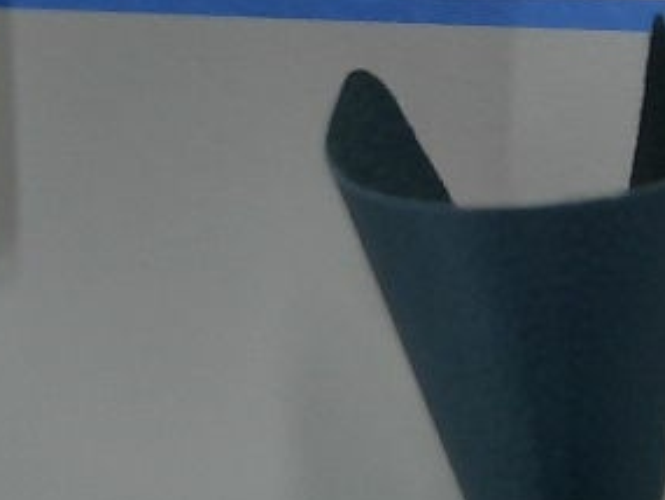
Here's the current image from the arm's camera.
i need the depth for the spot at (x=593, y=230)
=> Estimated at 10.1 cm.
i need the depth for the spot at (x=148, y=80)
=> Estimated at 34.1 cm.
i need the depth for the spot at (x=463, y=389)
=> Estimated at 11.3 cm.
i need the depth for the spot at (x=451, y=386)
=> Estimated at 11.4 cm.
